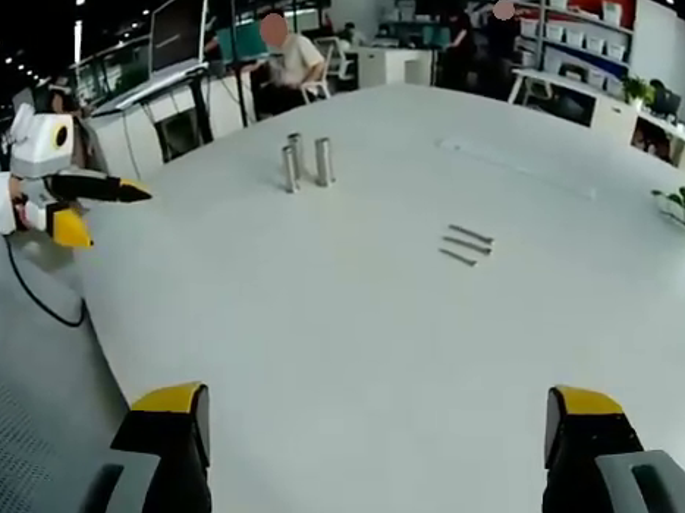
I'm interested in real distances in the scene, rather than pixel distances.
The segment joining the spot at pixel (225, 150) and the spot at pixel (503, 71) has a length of 4787 millimetres.
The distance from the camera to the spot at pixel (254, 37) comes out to 1513 millimetres.
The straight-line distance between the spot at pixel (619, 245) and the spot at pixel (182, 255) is 538 millimetres.
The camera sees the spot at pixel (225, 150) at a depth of 572 millimetres.
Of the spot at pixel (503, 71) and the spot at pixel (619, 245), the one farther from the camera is the spot at pixel (503, 71).
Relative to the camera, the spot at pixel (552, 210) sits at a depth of 347 millimetres.
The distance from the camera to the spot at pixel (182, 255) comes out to 323 millimetres.
